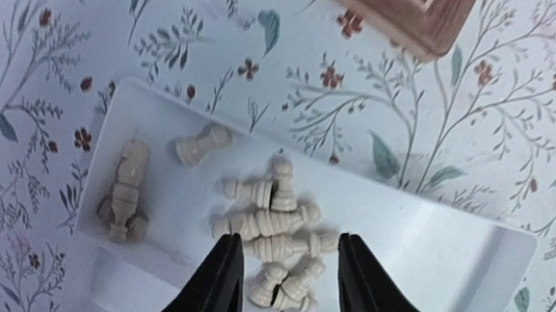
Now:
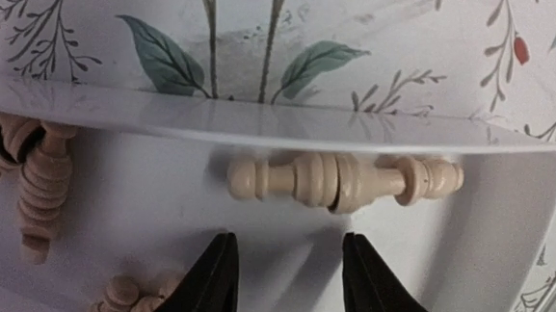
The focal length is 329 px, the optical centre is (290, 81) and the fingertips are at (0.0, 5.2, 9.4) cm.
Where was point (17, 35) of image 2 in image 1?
[301, 119]
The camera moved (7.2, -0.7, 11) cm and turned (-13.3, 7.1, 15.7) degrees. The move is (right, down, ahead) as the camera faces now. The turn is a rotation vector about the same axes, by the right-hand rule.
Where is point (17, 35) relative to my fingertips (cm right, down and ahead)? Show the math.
Match in image 1: (301, 119)
Lens distortion: too large to triangulate
Depth by eye ~ 8.2 cm
Right of the camera ~ -9.0 cm
Down from the camera ~ -1.5 cm
From the fingertips = (right, down, depth) - fingertips = (-9.0, -1.5, 8.2) - (0.0, 5.2, 9.4) = (-9.0, -6.7, -1.2) cm
Between the fingers? no
